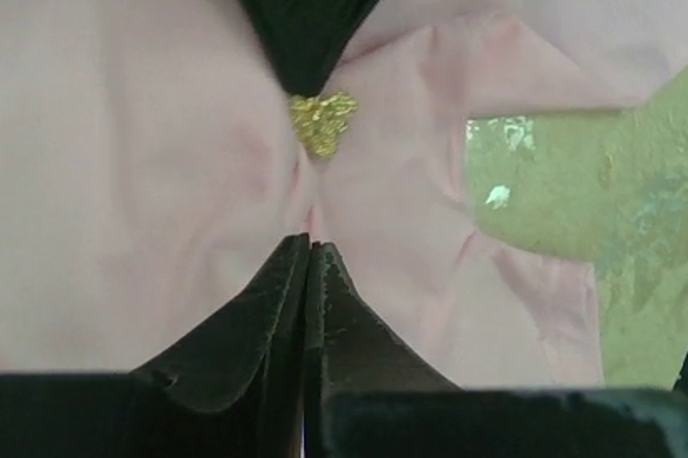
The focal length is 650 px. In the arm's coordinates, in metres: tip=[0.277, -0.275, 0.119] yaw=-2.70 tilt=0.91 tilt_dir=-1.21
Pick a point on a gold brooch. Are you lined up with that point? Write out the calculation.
Gold brooch: pixel (319, 117)
Spot straight below the gripper: (292, 228)
Offset right in the picture ≈ 0.009 m
Offset up in the picture ≈ 0.043 m
Picture right, in the arm's axes = (cos(yaw), sin(yaw)) = (cos(-2.70), sin(-2.70)) = (-0.904, -0.427)
Picture up, in the arm's axes = (-sin(yaw), cos(yaw)) = (0.427, -0.904)
Move = offset right * picture right + offset up * picture up = 0.009 * (-0.904, -0.427) + 0.043 * (0.427, -0.904) = (0.010, -0.043) m
Target = tip + move = (0.277, -0.275) + (0.010, -0.043) = (0.287, -0.318) m
Distance to move = sqrt(0.010^2 + (-0.043)^2) = 0.044 m
Lined up (within 0.02 m)? 0.044 >= 0.02, so no
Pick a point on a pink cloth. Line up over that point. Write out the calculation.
Pink cloth: pixel (55, 166)
Spot straight below the gripper: (292, 228)
Offset right in the picture ≈ -0.088 m
Offset up in the picture ≈ 0.024 m
Picture right, in the arm's axes = (cos(yaw), sin(yaw)) = (cos(-2.70), sin(-2.70)) = (-0.904, -0.427)
Picture up, in the arm's axes = (-sin(yaw), cos(yaw)) = (0.427, -0.904)
Move = offset right * picture right + offset up * picture up = -0.088 * (-0.904, -0.427) + 0.024 * (0.427, -0.904) = (0.090, 0.016) m
Target = tip + move = (0.277, -0.275) + (0.090, 0.016) = (0.367, -0.259) m
Distance to move = sqrt(0.090^2 + 0.016^2) = 0.091 m
Already lined up (within 0.02 m)? 0.091 >= 0.02, so no
